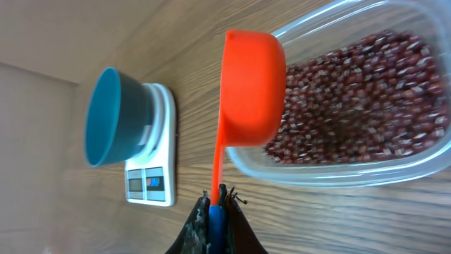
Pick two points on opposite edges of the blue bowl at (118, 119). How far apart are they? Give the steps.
Physical span ≈ 13.8 cm
Edges: (107, 164), (128, 77)
Span in pixels = √((128 − 107)² + (164 − 77)²) = 89 px
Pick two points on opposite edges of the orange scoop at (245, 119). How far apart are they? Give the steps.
Physical span ≈ 2.9 cm
Edges: (219, 117), (279, 122)
Span in pixels = √((279 − 219)² + (122 − 117)²) = 60 px
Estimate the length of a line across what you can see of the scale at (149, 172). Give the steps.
Physical span ≈ 21.2 cm
Edges: (149, 204), (151, 83)
Span in pixels = √((151 − 149)² + (204 − 83)²) = 121 px
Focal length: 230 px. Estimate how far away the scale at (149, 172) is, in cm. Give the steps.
Depth = focal length × physical span ÷ span in pixels = 230 × 21.2 ÷ 121 = 40.3 cm
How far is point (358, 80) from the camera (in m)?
0.176
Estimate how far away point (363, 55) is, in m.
0.171
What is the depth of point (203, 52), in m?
0.379
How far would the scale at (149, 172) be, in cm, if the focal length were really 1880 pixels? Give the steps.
Depth = focal length × physical span ÷ span in pixels = 1880 × 21.2 ÷ 121 = 329.4 cm
